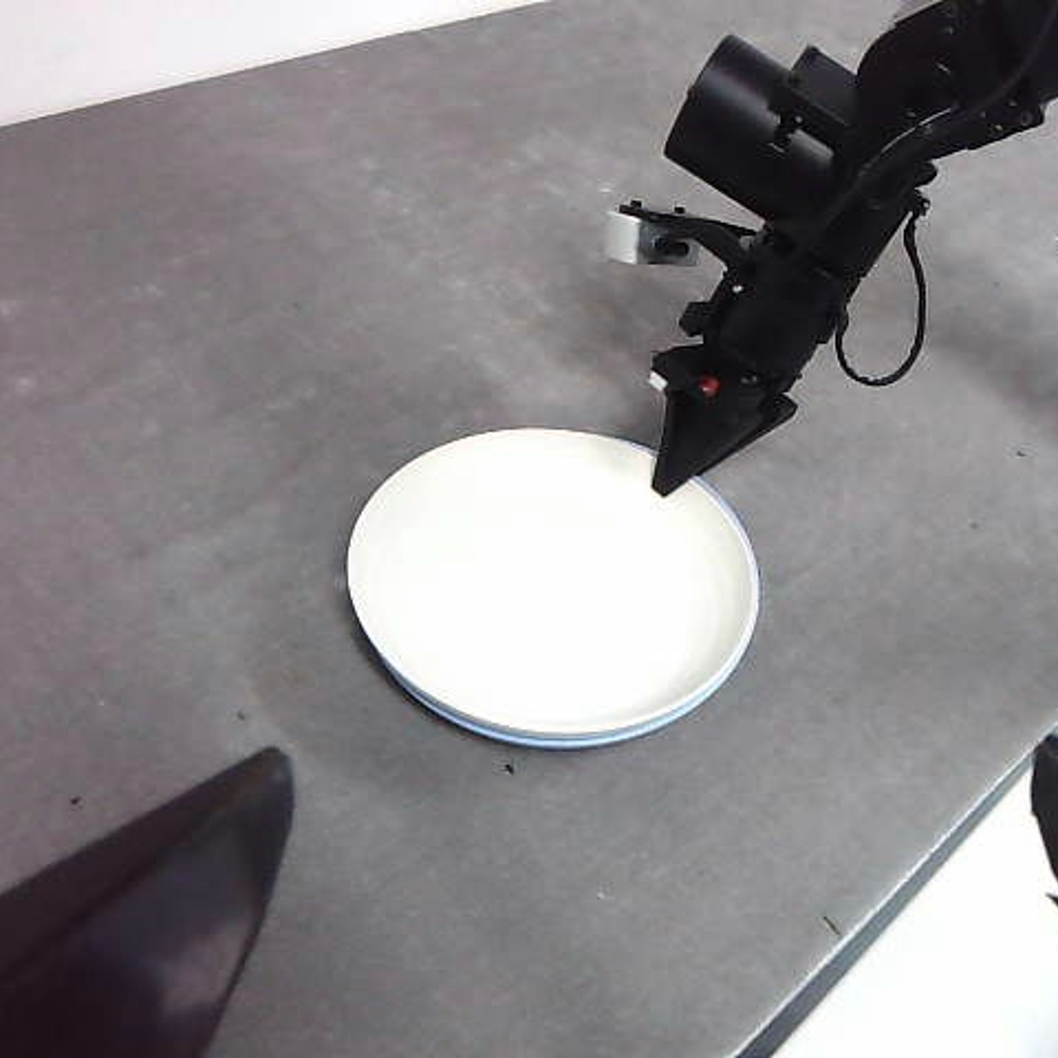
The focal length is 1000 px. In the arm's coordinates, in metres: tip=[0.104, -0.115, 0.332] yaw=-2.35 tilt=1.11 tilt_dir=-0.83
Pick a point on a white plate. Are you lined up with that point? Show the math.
White plate: at (552, 578)
Going straight down, the gripper lands: below the image
Error right in the image ≈ -0.032 m
Error up in the image ≈ 0.280 m
Image right, in the arm's axes = (cos(yaw), sin(yaw)) = (cos(-2.35), sin(-2.35)) = (-0.703, -0.711)
Image up, in the arm's axes = (-sin(yaw), cos(yaw)) = (0.711, -0.703)
Move = error right · image right + error up · image up = -0.032 · (-0.703, -0.711) + 0.280 · (0.711, -0.703) = (0.222, -0.174) m
Target = tip + move = (0.104, -0.115) + (0.222, -0.174) = (0.326, -0.289) m
Distance to move = √(0.222² + (-0.174)²) = 0.282 m
Lined up (within 0.02 m)? 0.282 ≥ 0.02, so no
